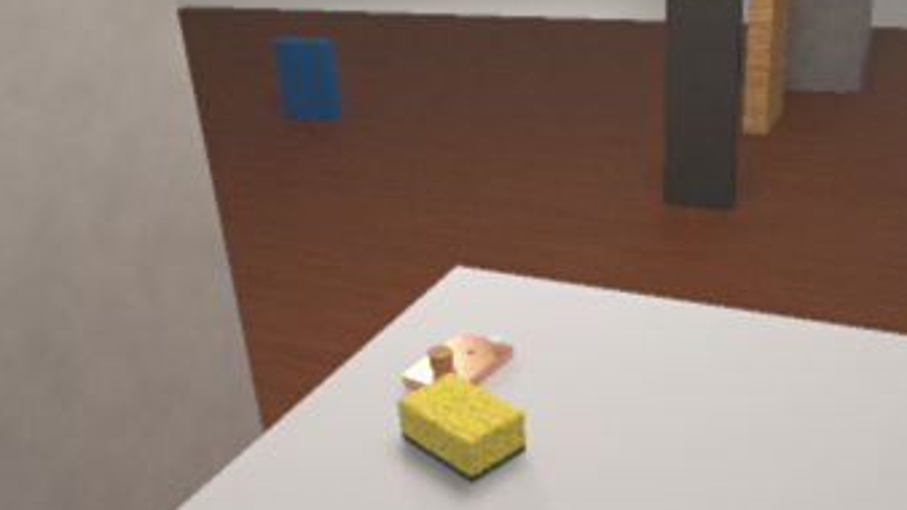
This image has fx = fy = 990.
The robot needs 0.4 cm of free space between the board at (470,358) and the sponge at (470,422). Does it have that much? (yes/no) Yes
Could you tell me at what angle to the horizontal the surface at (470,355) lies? 1°
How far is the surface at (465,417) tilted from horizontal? 0°
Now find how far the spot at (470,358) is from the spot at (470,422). 14.3 cm
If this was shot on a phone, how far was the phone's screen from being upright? 24°
